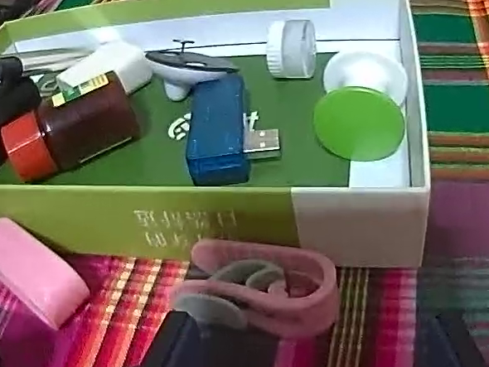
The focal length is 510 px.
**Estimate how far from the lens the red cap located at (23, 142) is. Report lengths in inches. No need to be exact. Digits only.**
7

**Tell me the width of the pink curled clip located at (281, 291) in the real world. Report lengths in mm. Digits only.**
24

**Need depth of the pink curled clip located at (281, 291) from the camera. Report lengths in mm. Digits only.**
138

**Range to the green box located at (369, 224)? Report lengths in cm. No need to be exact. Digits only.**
14

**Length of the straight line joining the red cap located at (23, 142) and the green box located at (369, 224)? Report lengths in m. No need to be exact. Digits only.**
0.14

